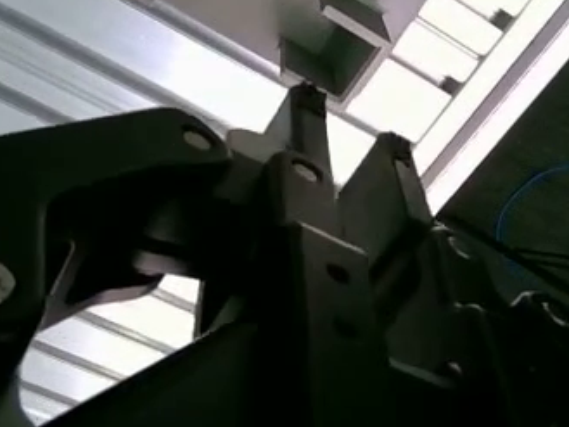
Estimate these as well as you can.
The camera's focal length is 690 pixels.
farther from viewpoint the point at <559, 109> vs the point at <350, 2>: The point at <559, 109>.
camera-nearest of the point at <364, 400> and the point at <166, 210>: The point at <364, 400>.
distance the point at <364, 400> to the point at <232, 344>: 1.9 centimeters.
more distant of the point at <547, 237> / the point at <232, 344>: The point at <547, 237>.
the point at <44, 173> depth: 9.1 centimeters.
line length the point at <166, 210> to the point at <559, 109>: 124.8 centimeters.
